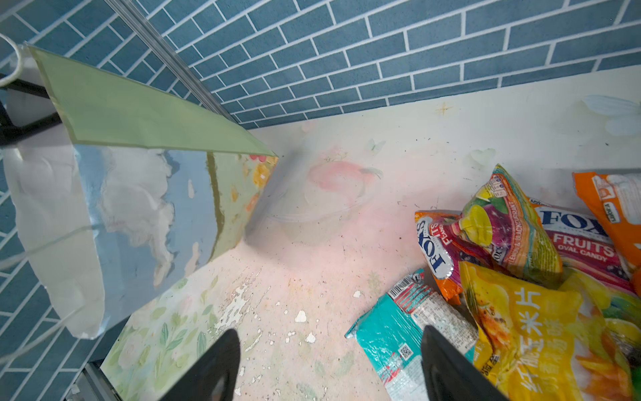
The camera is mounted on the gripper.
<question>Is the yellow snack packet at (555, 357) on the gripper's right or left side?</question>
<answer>right</answer>
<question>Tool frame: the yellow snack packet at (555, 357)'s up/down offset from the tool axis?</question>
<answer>0.092 m down</answer>
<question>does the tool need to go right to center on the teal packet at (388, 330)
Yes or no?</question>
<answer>yes</answer>
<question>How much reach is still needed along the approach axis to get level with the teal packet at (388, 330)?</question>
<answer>0.115 m</answer>
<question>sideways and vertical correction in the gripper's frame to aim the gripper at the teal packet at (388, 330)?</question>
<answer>0.076 m right; 0.150 m down</answer>
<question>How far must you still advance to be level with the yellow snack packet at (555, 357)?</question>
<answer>0.048 m</answer>
